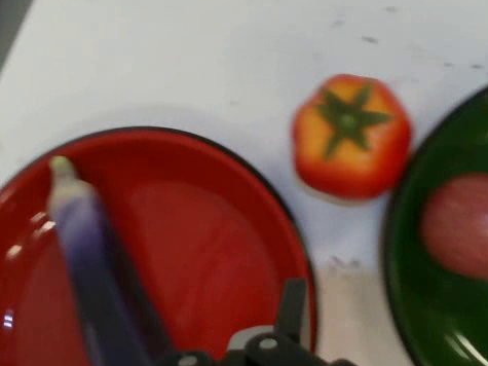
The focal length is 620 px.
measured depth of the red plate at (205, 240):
406 mm
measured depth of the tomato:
345 mm
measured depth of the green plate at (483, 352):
364 mm
